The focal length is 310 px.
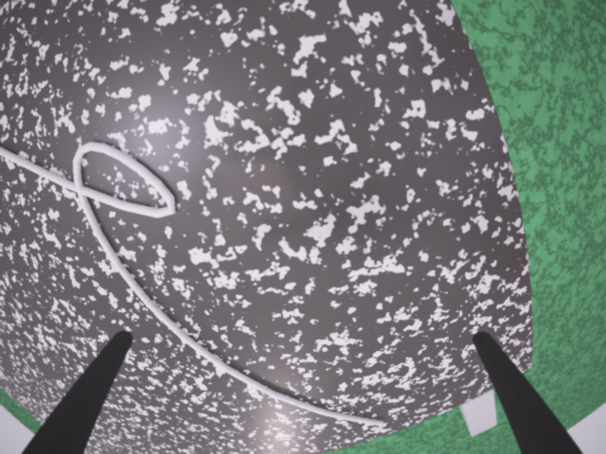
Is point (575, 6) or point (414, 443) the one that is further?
point (414, 443)

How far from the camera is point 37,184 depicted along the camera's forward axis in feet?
0.420

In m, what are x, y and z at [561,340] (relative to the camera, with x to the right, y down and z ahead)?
(1.779, 0.784, 1.534)

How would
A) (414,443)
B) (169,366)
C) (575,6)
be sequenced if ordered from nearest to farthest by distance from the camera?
(169,366) < (575,6) < (414,443)

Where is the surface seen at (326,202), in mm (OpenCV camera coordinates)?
(10, -10, 135)

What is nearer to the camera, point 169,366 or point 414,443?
point 169,366

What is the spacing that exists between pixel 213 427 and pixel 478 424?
197.7cm

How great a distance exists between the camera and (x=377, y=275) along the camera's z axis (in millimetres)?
151

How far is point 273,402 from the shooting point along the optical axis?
0.637 ft

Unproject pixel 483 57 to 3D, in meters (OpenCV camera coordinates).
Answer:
(0.660, -0.622, 0.897)

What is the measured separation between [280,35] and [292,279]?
110 mm

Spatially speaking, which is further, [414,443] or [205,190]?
[414,443]

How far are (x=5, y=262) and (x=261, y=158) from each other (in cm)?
20.1

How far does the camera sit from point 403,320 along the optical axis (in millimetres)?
164

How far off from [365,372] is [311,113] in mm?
155

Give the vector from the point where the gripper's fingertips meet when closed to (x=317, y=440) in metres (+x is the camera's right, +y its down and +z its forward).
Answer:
(0.012, 0.144, 0.136)

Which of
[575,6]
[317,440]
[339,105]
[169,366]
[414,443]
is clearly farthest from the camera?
[414,443]

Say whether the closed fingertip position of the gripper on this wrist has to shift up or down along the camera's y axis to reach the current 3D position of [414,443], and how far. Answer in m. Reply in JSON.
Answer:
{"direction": "down", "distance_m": 1.642}

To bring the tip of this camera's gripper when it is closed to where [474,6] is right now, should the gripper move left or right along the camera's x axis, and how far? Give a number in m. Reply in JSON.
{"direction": "right", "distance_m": 0.623}

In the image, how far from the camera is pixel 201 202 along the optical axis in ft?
0.442

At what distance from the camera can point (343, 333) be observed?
167 mm

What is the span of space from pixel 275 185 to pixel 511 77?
1.261 meters

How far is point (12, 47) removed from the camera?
96 millimetres

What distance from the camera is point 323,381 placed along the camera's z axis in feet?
0.605

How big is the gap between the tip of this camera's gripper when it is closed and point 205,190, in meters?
0.082

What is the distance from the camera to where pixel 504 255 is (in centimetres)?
14.8

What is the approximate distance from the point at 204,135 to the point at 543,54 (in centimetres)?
142.3
